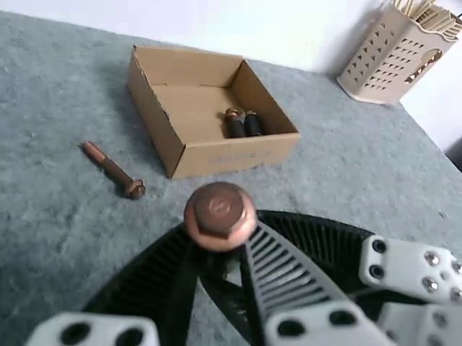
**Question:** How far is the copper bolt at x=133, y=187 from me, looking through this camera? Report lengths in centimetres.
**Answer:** Maybe 29.3 cm.

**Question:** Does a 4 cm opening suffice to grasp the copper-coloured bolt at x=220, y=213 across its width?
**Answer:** Yes

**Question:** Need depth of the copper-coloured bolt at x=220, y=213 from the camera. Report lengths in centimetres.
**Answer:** I'd estimate 11.1 cm.

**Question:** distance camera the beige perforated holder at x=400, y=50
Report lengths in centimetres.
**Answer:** Depth: 59.4 cm.

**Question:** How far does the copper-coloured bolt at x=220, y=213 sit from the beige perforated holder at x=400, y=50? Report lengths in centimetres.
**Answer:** The distance is about 62.2 cm.

